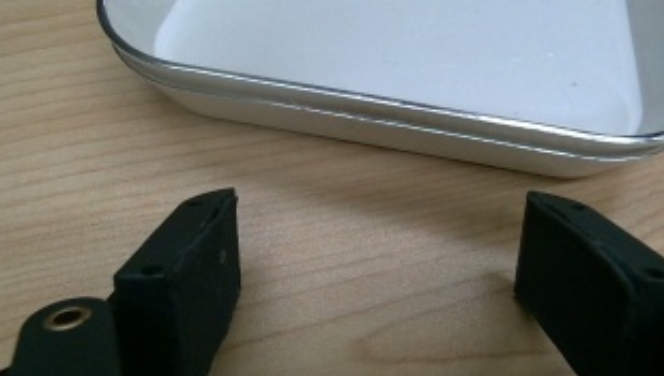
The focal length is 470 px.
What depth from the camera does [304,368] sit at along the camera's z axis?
0.104m

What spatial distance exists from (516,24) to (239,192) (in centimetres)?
10.4

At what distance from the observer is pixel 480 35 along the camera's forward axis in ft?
0.489

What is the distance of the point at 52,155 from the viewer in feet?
0.430

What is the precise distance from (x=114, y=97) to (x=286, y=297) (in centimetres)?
8.2

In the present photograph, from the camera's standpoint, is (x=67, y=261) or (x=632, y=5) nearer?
(x=67, y=261)

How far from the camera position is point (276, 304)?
0.364 feet

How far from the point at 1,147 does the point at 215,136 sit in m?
0.061

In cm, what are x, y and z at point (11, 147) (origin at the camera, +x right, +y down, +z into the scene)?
(-9.1, -1.2, 13.3)

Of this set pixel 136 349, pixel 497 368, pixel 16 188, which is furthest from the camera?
pixel 16 188

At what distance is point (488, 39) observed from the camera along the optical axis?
0.487 feet

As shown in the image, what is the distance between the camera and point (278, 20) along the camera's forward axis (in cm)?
15.2

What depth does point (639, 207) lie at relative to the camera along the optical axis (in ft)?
0.413

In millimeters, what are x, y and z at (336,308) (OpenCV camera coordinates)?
(1, 29, 111)

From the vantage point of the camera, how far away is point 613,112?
133mm

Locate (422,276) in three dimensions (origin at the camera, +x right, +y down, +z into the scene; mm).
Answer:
(22, 22, 115)

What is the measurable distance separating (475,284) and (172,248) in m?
0.074

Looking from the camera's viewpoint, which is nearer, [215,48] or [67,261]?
[67,261]

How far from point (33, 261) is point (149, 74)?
0.179ft

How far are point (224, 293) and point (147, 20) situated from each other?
0.094 m

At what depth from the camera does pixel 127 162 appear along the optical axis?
0.427 ft

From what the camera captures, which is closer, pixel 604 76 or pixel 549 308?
pixel 549 308

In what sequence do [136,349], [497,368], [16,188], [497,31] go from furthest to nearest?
[497,31] → [16,188] → [497,368] → [136,349]
